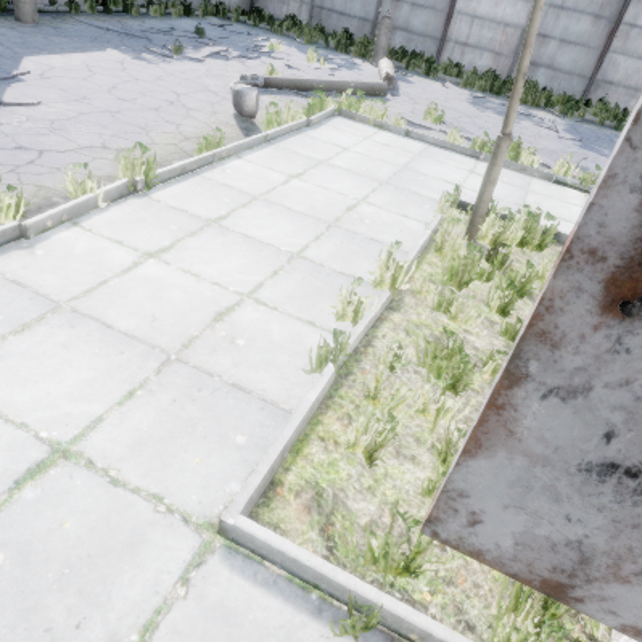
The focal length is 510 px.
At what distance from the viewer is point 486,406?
3.99ft

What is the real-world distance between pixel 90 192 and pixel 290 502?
4.03 metres

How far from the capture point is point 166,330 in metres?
3.90

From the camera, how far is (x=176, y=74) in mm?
10592

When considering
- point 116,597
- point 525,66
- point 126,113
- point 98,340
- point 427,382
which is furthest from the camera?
point 126,113

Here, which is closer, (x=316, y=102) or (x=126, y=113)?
(x=126, y=113)

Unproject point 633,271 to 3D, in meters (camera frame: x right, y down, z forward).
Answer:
(0.58, -0.09, 0.95)

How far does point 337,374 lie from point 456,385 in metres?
0.92

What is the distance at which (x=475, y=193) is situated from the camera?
8.04m

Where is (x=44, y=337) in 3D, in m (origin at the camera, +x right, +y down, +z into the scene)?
(-1.92, 0.11, 3.59)

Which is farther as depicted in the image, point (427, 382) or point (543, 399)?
point (427, 382)

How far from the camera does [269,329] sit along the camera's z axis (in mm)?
4167

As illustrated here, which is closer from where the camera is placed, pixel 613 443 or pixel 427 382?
pixel 613 443

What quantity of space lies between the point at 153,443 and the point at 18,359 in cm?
114

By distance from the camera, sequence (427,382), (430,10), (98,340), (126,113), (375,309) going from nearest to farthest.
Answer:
(98,340)
(427,382)
(375,309)
(126,113)
(430,10)

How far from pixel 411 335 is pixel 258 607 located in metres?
2.63

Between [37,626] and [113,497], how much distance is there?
0.65m

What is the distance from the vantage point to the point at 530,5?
18605 millimetres

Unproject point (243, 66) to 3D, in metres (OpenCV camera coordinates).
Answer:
(-1.91, -6.32, 12.65)

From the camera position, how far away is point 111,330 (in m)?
3.78

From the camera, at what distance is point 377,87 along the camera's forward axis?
41.5ft

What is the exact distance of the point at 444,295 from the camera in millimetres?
5193

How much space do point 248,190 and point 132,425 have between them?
398cm
